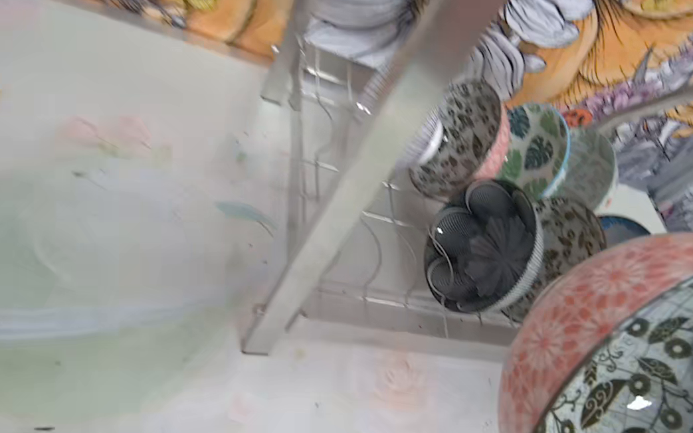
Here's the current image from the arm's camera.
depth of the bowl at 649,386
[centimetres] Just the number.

17.3

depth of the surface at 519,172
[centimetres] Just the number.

51.8

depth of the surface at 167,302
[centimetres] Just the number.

33.5

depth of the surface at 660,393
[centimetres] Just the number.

17.3

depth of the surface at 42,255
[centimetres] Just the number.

32.1

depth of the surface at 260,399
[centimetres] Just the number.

32.1

